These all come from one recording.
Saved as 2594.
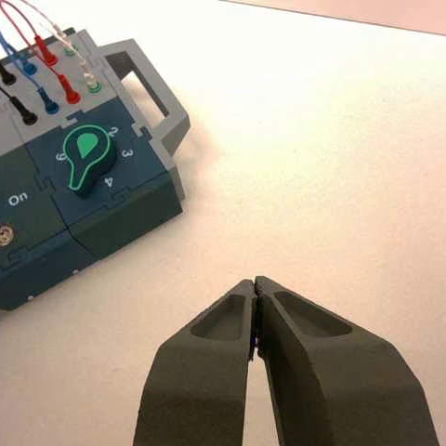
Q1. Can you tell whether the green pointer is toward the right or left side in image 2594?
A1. Left

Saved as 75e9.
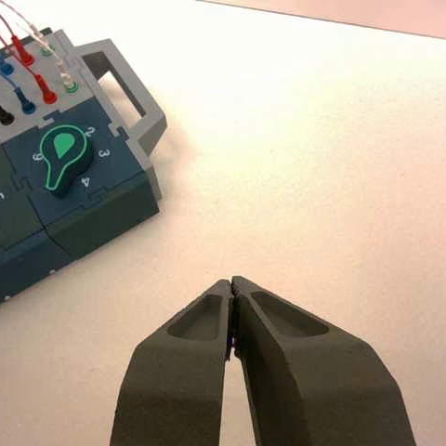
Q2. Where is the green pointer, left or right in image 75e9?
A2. Left

